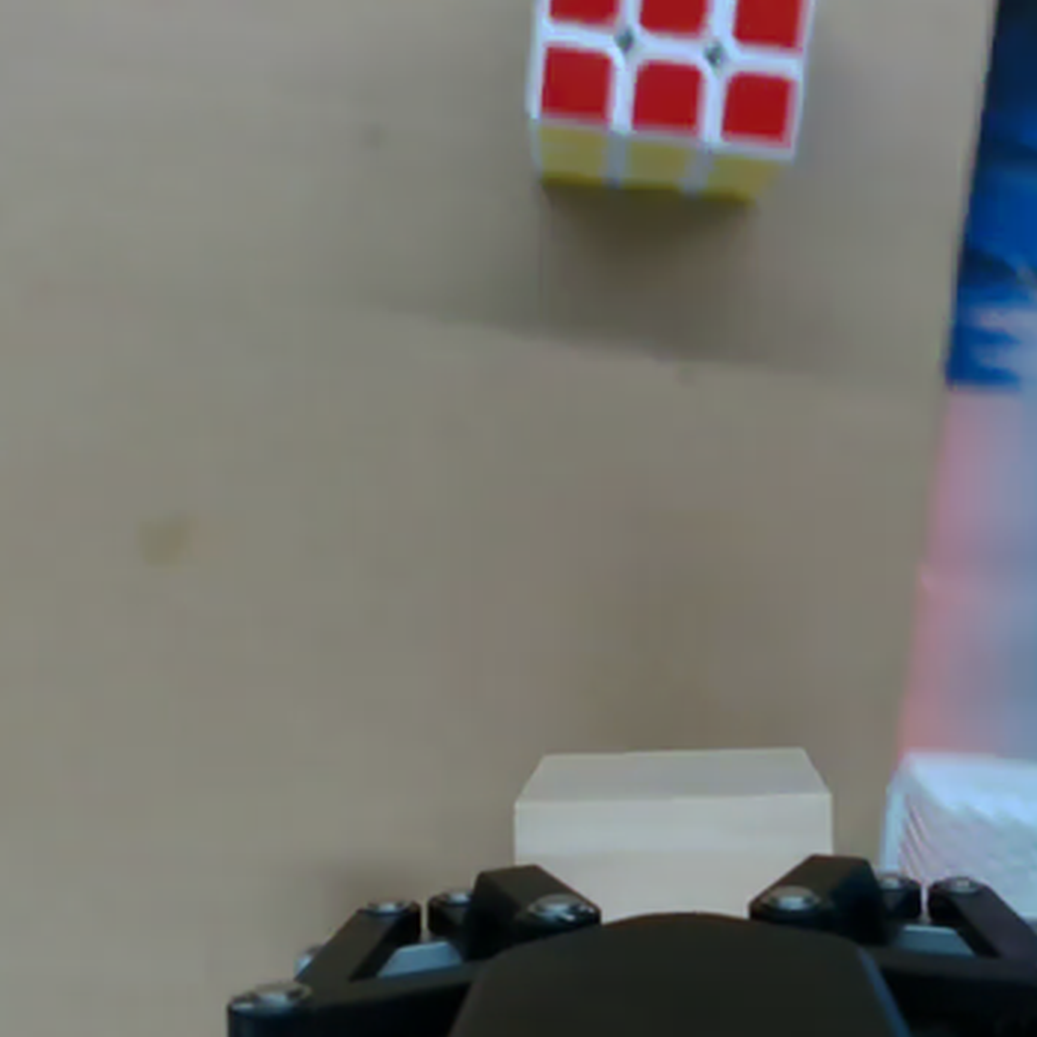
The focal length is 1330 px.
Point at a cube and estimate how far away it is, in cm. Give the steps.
Location: (668, 63)
Edge pixels: (528, 94), (804, 94)
Apparent size = 804 − 528 = 276 px
Physical size ≈ 5.7 cm
Depth = focal length × physical size ÷ apparent size = 1330 × 5.7 ÷ 276 = 27.5 cm
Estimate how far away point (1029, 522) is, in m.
0.349
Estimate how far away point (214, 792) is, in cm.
33.2
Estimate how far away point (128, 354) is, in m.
0.321
